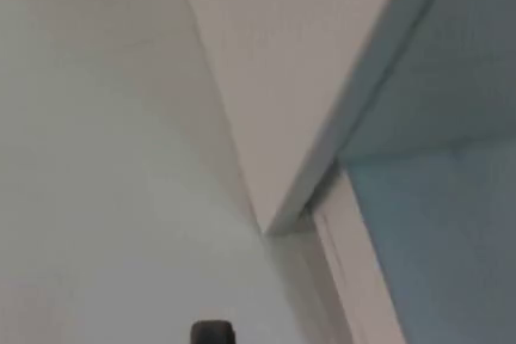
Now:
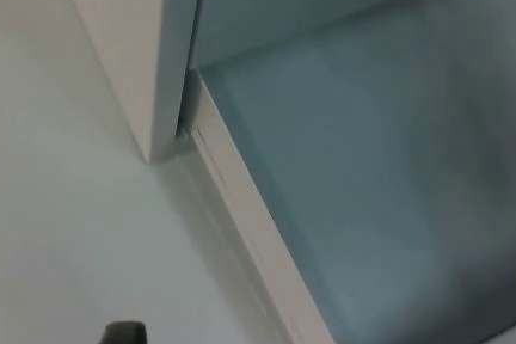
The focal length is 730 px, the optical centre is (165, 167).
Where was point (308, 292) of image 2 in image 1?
out of view
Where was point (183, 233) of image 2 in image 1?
[287, 312]
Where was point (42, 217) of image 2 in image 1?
[152, 269]
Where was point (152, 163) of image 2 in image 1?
[267, 234]
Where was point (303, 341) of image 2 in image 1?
out of view
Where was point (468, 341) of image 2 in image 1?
out of view
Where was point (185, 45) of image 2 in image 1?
[349, 137]
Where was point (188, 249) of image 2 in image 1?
[290, 328]
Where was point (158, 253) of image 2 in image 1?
[260, 327]
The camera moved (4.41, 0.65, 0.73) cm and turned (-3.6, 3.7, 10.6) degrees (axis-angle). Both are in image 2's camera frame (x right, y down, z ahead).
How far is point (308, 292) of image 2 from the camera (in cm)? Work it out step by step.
Same point in image 1: out of view, so can't triangulate
Depth by eye ≈ 34.0 cm
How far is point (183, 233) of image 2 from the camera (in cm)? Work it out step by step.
Same point in image 1: (287, 312)
Lens distortion: small
With the camera's turn undone = (287, 312) rotated by (3.6, -3.7, -10.6) degrees = (258, 244)
Parallax in x = 258 - 183 = 75 px
Pixels from centre = 258 - 165 = 93 px
Depth = (focal length * move right - pixels from centre * move ahead) / parallax = (730 * 4.41 - 93 * 0.73) / 75 = (3219.3 - 67.89) / 75 = 3151.41 / 75 = 42.0 cm
